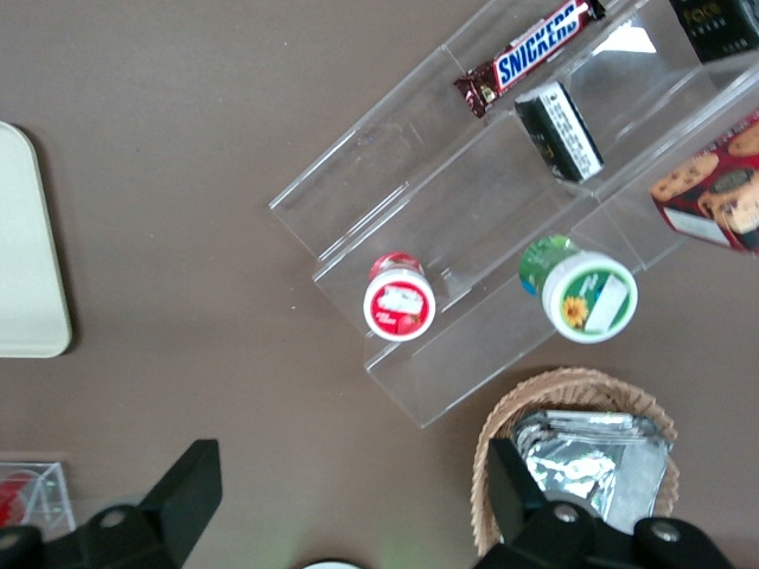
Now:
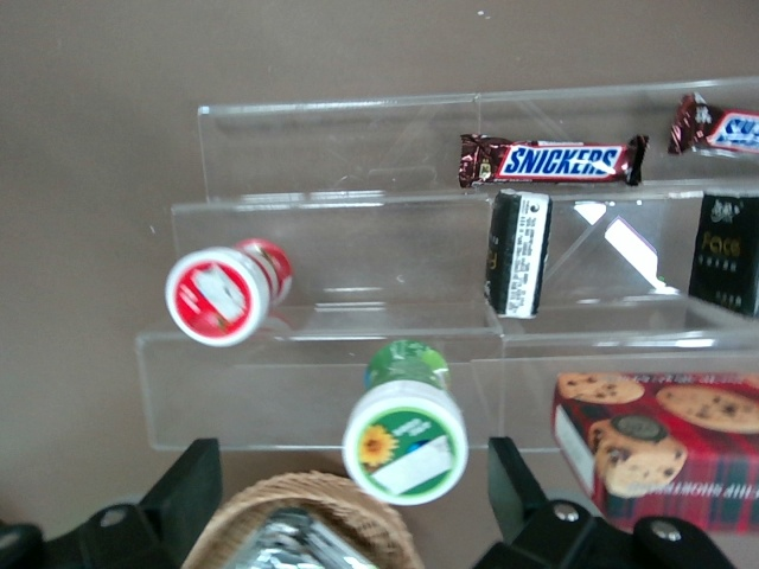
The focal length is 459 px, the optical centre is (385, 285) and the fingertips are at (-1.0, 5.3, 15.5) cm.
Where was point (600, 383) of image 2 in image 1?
[683, 173]
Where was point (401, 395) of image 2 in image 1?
[567, 270]
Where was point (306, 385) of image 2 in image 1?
[488, 319]
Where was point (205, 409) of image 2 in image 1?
[437, 381]
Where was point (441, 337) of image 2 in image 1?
[550, 226]
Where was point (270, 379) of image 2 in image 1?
[462, 333]
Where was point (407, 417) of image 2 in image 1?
[581, 280]
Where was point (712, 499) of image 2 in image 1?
out of view
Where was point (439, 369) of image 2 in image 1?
[566, 244]
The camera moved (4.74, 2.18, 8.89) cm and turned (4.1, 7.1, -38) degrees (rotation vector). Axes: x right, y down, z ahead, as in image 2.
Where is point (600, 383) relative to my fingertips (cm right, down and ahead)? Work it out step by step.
Same point in image 1: (683, 173)
Lens distortion: small
With the camera's turn undone = (683, 173) rotated by (-4.1, -7.1, 38) degrees = (606, 386)
Parallax in x = 606 - 600 = 6 px, too small to triangulate
Estimated depth ≈ 26.3 cm
Right of the camera ≈ 12.5 cm
Down from the camera ≈ 5.7 cm
From the fingertips = (right, down, depth) - fingertips = (12.5, 5.7, 26.3) - (-1.0, 5.3, 15.5) = (13.5, 0.4, 10.8) cm
Between the fingers? no
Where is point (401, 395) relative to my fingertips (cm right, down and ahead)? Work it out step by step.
Same point in image 1: (567, 270)
Lens distortion: small
With the camera's turn undone = (567, 270) rotated by (-4.1, -7.1, 38) degrees = (471, 395)
Parallax in x = 471 - 401 = 70 px
Pixels from centre = 471 - 385 = 86 px
Depth = (focal length × move right - pixels from centre × move ahead) / parallax = (459 × 4.74 - 86 × 8.89) / 70 = (2175.66 - 764.54) / 70 = 1411.12 / 70 = 20.2 cm
Right of the camera = (x - centre x) × depth / focal length = (401 - 385) × 20.2 / 459 = 0.7 cm
Down from the camera = (y - centre y) × depth / focal length = (395 - 285) × 20.2 / 459 = 4.8 cm
From the fingertips = (right, down, depth) - fingertips = (0.7, 4.8, 20.2) - (-1.0, 5.3, 15.5) = (1.7, -0.5, 4.7) cm
Between the fingers? no
